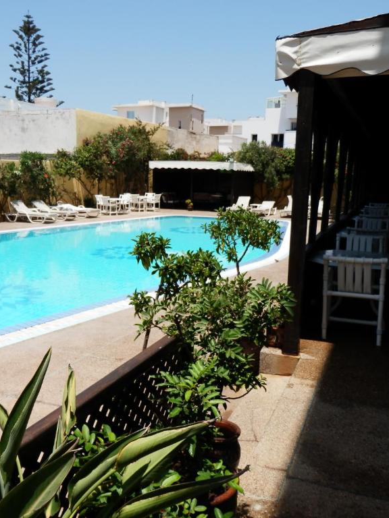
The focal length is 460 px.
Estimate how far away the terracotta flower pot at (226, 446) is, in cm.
228.5
